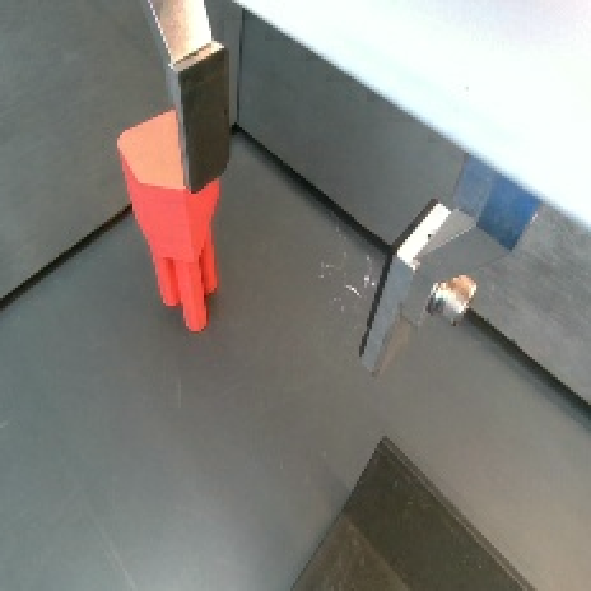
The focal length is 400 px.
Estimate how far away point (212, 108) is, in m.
0.149
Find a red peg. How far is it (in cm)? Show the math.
Position in the image: (174, 220)
Edge pixels: (144, 233), (211, 211)
Span in pixels = sqrt((211 - 144)^2 + (233 - 211)^2) = 71 px
True span: about 4.0 cm
Distance = focal length * true span / span in pixels = 400 * 4.0 / 71 = 22.5 cm
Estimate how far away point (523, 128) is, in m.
0.062
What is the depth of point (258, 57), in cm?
37.0
